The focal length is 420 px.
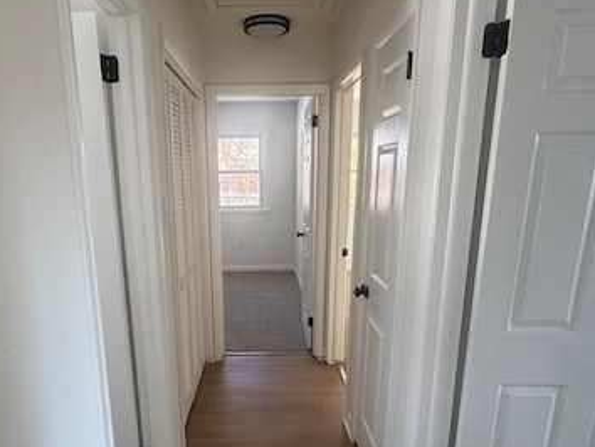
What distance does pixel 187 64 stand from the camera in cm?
235

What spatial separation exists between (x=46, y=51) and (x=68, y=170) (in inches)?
9.1

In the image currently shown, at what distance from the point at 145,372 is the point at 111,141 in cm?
88

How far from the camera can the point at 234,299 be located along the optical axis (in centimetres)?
481

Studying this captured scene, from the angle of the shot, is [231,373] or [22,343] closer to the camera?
[22,343]

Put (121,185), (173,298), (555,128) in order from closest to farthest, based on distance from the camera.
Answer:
(555,128) → (121,185) → (173,298)

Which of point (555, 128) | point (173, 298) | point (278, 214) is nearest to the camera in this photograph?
point (555, 128)

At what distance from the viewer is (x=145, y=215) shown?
1.53 m

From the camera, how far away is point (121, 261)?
4.95ft

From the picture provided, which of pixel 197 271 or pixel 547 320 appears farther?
pixel 197 271

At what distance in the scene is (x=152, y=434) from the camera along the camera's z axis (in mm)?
1613

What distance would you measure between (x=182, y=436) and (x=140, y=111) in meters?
1.51

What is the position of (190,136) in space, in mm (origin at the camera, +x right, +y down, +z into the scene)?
(-672, -512, 2603)

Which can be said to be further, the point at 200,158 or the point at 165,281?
the point at 200,158

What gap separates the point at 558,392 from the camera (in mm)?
1345

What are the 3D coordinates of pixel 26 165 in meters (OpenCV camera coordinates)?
(-0.50, -0.10, 0.74)

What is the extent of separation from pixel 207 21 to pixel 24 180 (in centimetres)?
240

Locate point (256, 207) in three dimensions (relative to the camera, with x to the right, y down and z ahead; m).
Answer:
(-0.65, -0.19, 6.20)

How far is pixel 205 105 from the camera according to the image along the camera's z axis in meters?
3.02

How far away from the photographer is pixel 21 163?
72 centimetres

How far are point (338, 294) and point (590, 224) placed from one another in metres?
2.02

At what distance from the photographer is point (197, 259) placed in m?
2.80

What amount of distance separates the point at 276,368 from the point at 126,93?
2282mm
